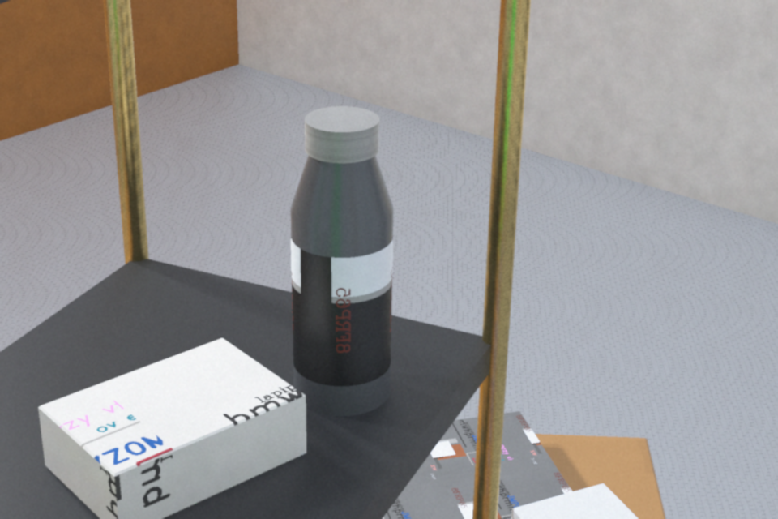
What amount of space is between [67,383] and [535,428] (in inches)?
70.33

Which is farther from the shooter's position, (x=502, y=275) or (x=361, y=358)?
(x=502, y=275)

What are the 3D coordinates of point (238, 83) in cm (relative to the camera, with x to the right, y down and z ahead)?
(-45.4, -53.0, 395.0)

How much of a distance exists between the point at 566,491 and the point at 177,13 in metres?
3.160

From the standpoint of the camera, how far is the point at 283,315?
2.100ft

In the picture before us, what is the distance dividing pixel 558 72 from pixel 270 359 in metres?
2.846

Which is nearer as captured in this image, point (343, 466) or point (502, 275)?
point (343, 466)

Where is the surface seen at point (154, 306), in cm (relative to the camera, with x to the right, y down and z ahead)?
(-11.6, 2.3, 64.7)

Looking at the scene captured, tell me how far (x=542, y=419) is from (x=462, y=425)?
54.00 inches

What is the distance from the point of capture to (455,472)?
932 mm

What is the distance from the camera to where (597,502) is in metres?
0.839

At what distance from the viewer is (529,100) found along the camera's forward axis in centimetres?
344.5

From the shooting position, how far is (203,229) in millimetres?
3019

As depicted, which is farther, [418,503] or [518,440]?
[518,440]

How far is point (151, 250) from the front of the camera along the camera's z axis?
2916 millimetres

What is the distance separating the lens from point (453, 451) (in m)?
0.955

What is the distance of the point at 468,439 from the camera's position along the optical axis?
970 mm

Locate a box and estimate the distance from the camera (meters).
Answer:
(173, 432), 0.496 meters
